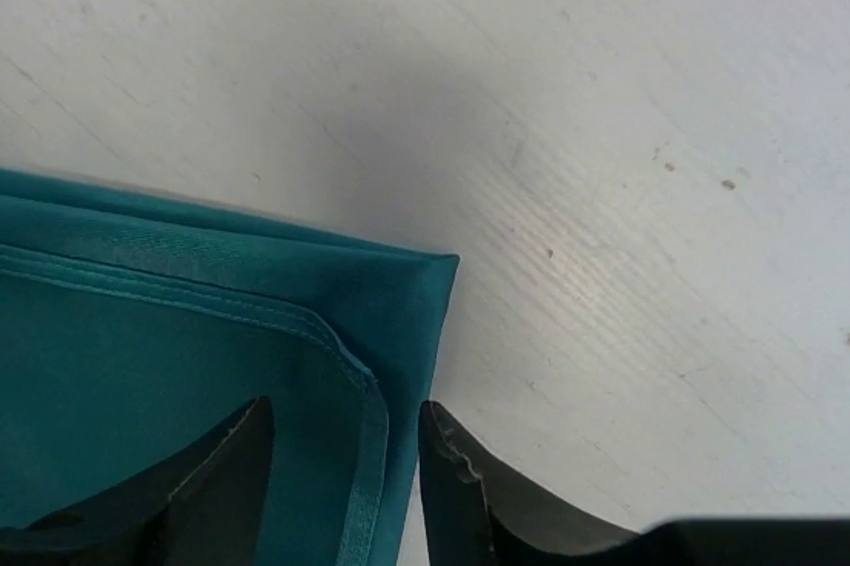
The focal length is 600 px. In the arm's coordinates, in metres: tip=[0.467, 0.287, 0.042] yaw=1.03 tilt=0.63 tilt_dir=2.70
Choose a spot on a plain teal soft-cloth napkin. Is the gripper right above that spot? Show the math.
Plain teal soft-cloth napkin: pixel (69, 326)
Spot straight below the gripper: (351, 390)
Gap right in the image: about -0.081 m
Gap up in the image: about 0.016 m
Image right, in the arm's axes = (cos(yaw), sin(yaw)) = (cos(1.03), sin(1.03)) = (0.515, 0.857)
Image up, in the arm's axes = (-sin(yaw), cos(yaw)) = (-0.857, 0.515)
Move = gap right * image right + gap up * image up = -0.081 * (0.515, 0.857) + 0.016 * (-0.857, 0.515) = (-0.055, -0.061) m
Goal = tip + move = (0.467, 0.287) + (-0.055, -0.061) = (0.412, 0.226) m
Length of the move = sqrt((-0.055)^2 + (-0.061)^2) = 0.082 m
Lined up (within 0.02 m)? 0.082 >= 0.02, so no
